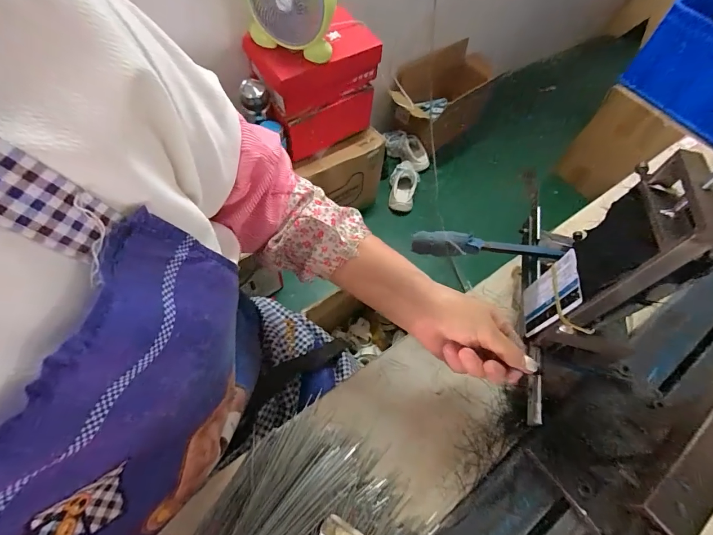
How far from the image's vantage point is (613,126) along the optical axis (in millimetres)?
1243

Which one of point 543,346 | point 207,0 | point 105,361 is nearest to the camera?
point 105,361

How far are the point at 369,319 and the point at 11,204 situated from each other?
1002mm

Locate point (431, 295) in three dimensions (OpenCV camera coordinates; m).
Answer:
(0.070, 0.026, 0.334)

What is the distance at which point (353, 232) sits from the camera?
0.359 m

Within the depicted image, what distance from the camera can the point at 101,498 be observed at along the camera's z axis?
0.213 m

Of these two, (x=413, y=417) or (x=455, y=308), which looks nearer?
(x=455, y=308)

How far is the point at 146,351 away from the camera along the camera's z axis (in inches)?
7.31

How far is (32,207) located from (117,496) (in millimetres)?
183

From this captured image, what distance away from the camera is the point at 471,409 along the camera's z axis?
39.6 centimetres

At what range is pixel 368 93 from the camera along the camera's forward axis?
1056mm

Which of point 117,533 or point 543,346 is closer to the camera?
point 117,533

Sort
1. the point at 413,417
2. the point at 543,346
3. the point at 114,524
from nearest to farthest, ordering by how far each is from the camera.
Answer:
the point at 114,524
the point at 543,346
the point at 413,417

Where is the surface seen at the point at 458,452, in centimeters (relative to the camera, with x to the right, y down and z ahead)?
(10.6, 19.3, 37.4)

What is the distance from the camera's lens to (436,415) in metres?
0.389

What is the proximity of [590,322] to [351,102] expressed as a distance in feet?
3.121

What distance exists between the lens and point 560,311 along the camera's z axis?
30.8 cm

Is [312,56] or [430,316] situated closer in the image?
[430,316]

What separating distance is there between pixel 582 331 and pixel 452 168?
1.268 metres

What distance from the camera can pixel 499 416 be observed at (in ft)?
1.285

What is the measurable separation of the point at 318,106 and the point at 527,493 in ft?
3.310

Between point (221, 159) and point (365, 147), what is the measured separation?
956 millimetres

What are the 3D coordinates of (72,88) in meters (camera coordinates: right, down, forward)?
(-0.117, -0.073, 0.148)
